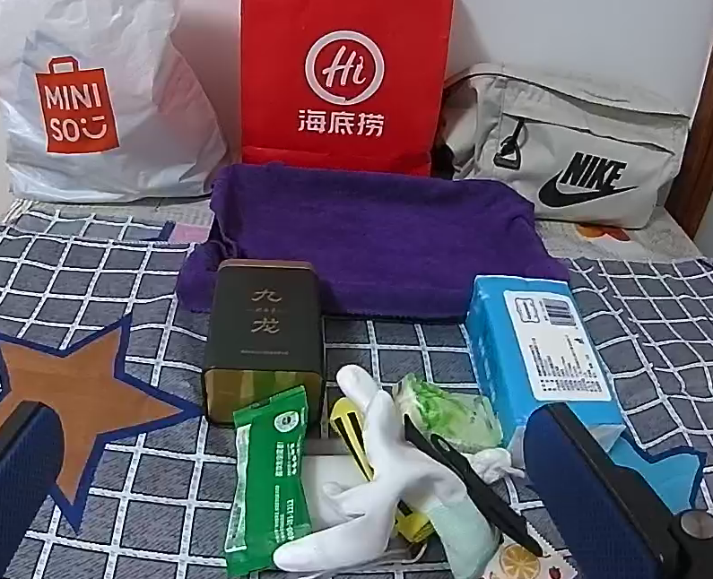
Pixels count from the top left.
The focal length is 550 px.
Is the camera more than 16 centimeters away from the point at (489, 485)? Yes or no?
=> yes
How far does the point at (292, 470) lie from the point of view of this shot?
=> The point at (292, 470) sits about 31.2 centimeters away.
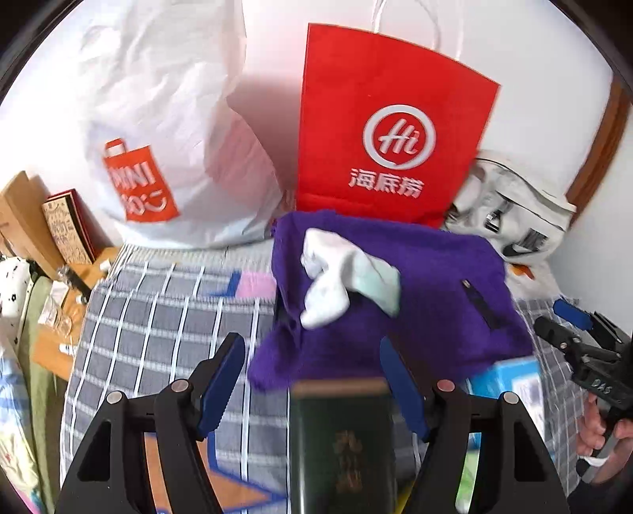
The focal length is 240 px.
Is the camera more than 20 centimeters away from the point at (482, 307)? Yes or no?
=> yes
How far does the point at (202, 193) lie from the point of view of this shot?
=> The point at (202, 193) sits about 20.3 centimeters away.
